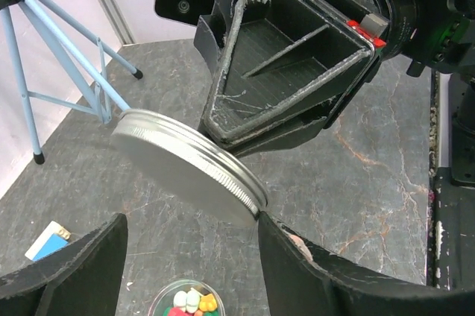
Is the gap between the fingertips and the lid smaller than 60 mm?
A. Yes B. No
A
